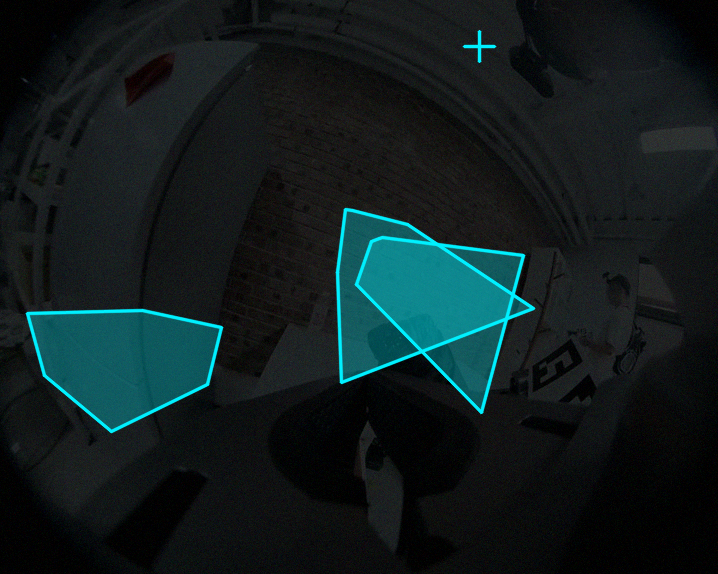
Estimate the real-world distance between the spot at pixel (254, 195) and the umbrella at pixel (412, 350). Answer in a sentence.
I get 33.9 in.

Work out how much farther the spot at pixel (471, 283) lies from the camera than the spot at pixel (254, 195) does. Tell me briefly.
By about 17.4 in.

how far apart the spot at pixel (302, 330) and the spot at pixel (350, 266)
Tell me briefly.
Roughly 15.7 in in a straight line.

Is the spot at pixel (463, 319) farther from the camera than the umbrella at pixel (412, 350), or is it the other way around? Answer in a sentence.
The spot at pixel (463, 319), it's more distant.

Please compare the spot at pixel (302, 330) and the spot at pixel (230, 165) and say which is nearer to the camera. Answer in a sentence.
It's the spot at pixel (230, 165).

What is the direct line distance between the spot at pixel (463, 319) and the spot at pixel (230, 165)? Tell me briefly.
About 58.3 in, straight-line.

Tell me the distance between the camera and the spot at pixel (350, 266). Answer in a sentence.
The spot at pixel (350, 266) sits about 34.5 in away.

